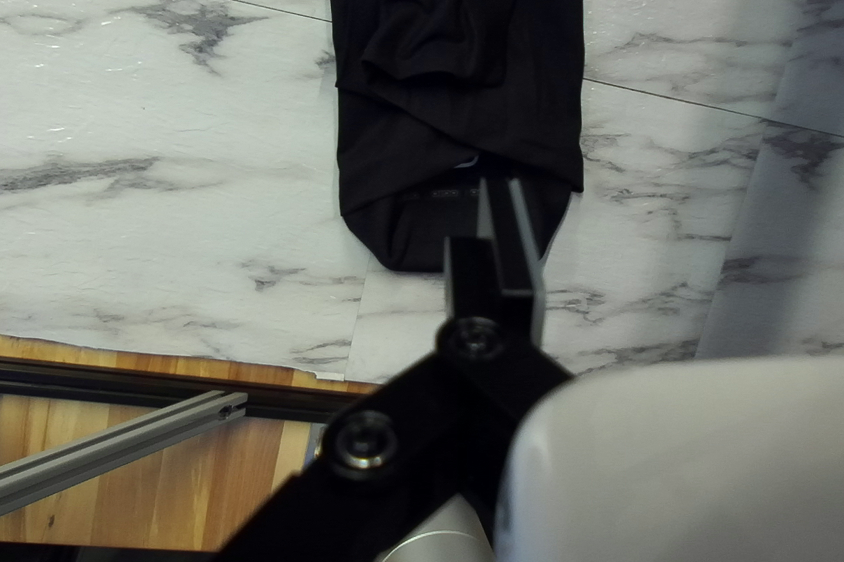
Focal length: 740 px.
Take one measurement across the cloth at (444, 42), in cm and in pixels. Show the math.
Actual span: about 18.6 cm
Edges: (334, 42), (582, 42)
Span in the image = 582 - 334 = 248 px
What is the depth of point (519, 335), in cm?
10.7
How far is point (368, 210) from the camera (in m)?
0.552
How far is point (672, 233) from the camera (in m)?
0.623
